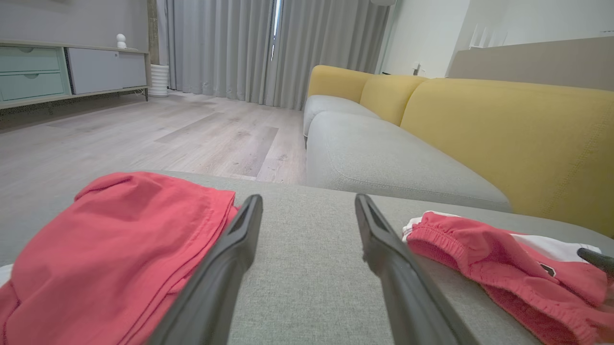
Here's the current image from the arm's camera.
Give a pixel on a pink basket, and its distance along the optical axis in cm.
pink basket not found
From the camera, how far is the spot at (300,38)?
313.7 cm
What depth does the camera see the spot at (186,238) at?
20.8 cm
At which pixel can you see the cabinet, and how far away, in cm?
(57,71), 143.6 cm
